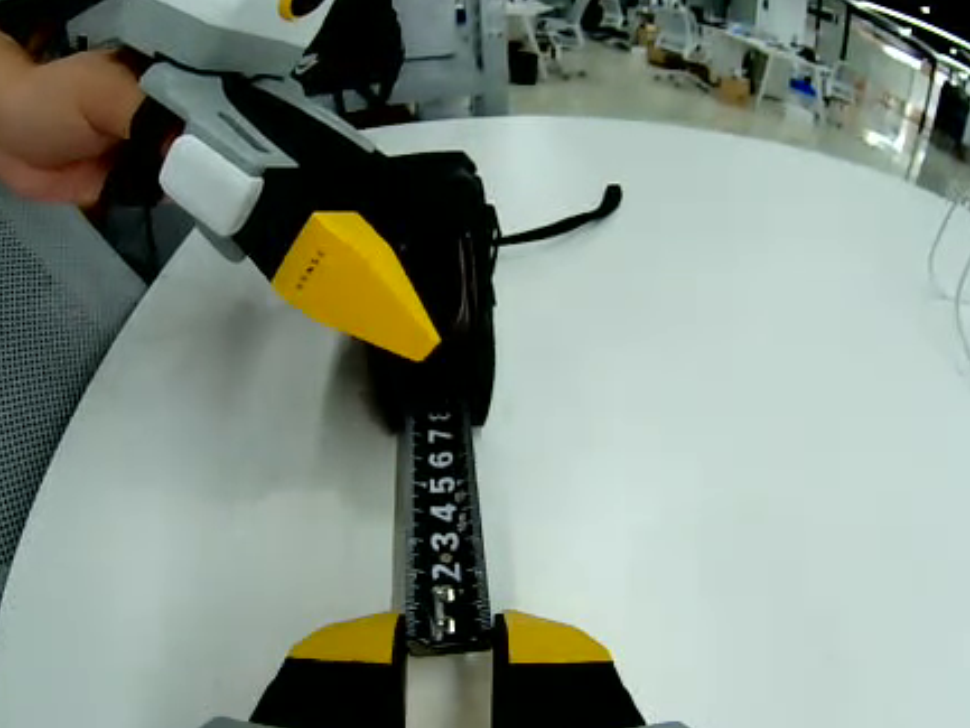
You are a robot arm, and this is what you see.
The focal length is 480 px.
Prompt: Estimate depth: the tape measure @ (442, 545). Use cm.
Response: 12.5 centimeters

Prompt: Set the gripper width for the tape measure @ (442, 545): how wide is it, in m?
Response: 0.022 meters

